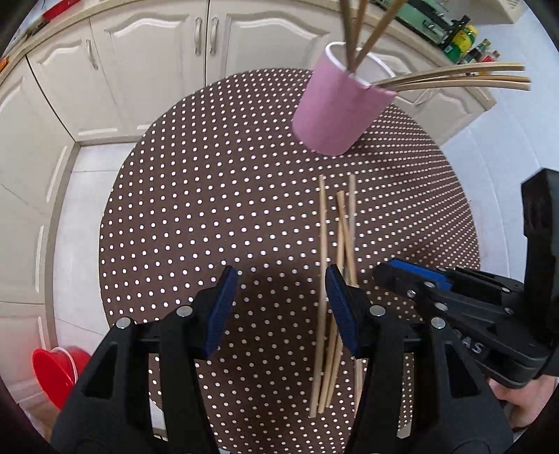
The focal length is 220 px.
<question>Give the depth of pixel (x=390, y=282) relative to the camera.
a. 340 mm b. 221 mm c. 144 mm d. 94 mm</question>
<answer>c</answer>
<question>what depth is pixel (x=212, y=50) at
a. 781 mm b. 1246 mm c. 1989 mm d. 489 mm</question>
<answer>d</answer>
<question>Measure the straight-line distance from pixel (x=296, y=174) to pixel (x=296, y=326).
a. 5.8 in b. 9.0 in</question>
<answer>a</answer>
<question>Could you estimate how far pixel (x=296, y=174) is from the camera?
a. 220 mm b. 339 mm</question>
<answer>a</answer>
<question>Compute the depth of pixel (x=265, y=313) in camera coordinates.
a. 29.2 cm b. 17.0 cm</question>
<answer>b</answer>
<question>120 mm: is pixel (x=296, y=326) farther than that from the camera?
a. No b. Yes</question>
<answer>b</answer>
